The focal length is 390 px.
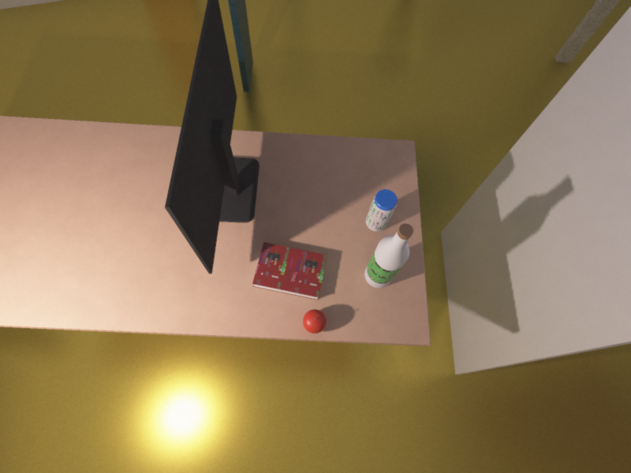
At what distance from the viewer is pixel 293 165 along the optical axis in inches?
47.45

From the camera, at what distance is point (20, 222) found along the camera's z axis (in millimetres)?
1088

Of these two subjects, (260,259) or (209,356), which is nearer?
(260,259)

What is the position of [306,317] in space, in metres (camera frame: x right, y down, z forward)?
(-0.023, 0.203, 0.969)

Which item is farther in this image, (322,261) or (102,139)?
(102,139)

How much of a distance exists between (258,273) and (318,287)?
6.48 inches

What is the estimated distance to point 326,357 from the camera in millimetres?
1666

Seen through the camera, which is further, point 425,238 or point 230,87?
point 425,238

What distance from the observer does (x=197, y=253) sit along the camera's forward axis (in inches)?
33.24

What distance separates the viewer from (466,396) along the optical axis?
1.628 metres

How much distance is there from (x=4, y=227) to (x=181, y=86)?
143.0cm

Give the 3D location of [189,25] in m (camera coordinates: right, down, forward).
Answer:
(-0.791, -1.327, 2.430)

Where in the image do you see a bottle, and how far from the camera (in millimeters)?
[389, 257], 876 millimeters

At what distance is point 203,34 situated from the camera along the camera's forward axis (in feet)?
2.662

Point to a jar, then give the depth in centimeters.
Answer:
[381,210], 101.0 centimeters

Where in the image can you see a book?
(289, 270)

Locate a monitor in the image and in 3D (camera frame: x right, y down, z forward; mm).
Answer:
(210, 150), at (-246, -202, 903)

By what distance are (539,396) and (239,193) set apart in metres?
1.511

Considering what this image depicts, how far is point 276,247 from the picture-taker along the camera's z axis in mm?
1064

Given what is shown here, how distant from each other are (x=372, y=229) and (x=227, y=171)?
434 mm

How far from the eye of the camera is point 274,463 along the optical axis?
1499 millimetres
